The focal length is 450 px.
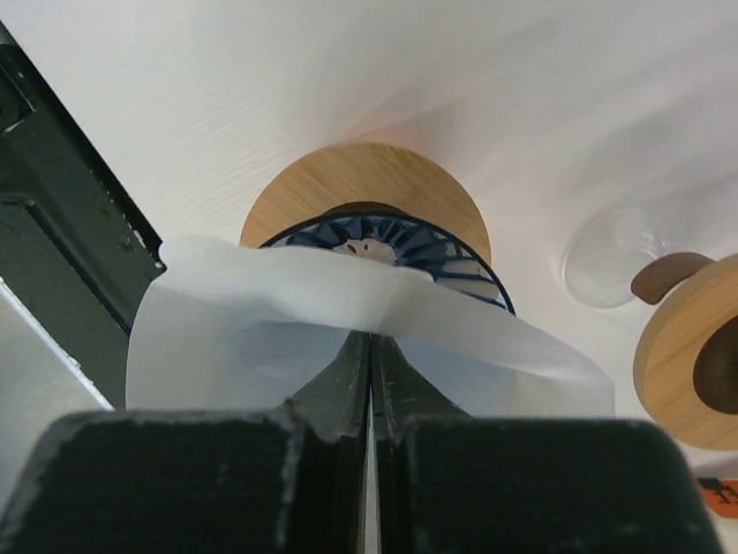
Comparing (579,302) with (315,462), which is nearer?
(315,462)

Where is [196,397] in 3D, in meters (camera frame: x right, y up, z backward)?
(-0.057, -0.038, -0.145)

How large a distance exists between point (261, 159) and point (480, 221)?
18.8 centimetres

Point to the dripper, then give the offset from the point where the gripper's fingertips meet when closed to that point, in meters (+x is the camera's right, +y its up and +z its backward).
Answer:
(381,237), offset (0.003, 0.031, 0.005)

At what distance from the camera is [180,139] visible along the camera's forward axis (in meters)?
0.320

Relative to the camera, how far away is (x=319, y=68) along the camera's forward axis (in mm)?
305

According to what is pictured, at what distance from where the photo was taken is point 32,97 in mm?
306

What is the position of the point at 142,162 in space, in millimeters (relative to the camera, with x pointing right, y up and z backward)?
(-169, 86, -326)

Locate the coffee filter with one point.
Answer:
[288, 312]

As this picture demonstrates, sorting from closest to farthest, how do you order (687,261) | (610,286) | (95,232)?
(687,261), (95,232), (610,286)

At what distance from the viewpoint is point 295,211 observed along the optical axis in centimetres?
20.1

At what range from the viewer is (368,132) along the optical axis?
0.321 meters

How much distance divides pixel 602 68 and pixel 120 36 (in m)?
0.326

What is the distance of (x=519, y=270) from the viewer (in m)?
0.365

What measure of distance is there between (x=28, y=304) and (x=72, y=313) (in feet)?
0.113

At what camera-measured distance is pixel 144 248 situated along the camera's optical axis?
0.350 m

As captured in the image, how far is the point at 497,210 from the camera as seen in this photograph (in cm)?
34.6

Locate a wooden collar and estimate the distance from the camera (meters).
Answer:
(358, 173), 0.195 meters

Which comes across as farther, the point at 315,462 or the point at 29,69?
the point at 29,69

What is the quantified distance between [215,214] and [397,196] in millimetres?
194
